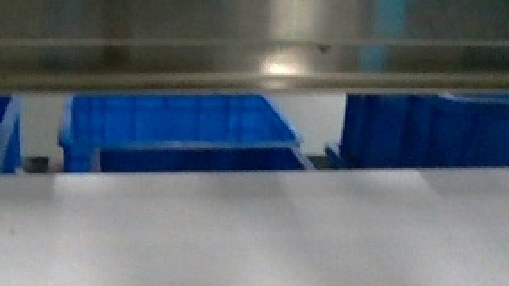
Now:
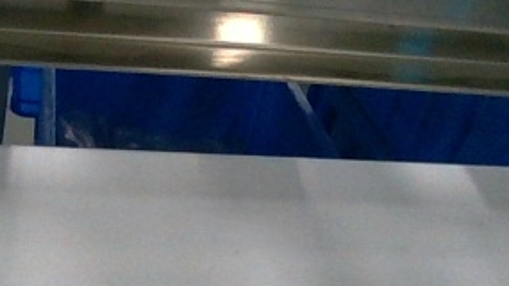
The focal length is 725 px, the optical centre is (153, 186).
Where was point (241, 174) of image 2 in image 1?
[236, 182]
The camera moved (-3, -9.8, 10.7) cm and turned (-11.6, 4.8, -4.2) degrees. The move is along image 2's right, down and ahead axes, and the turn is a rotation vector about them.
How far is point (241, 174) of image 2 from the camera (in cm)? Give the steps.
Match in image 1: (236, 182)
Lens distortion: small
With the camera's turn undone = (236, 182) rotated by (11.6, -4.8, 4.2) degrees = (181, 38)
Shift in y = 38 − 174 = -136 px
Pixels from centre = 38 − 186 = -148 px
Depth = (focal length × move down − pixels from centre × move ahead) ÷ shift = (725 × (-9.8) − (-148) × 10.7) ÷ (-136) = (-7105 − (-1583.6)) ÷ (-136) = -5521.4 ÷ (-136) = 40.6 cm
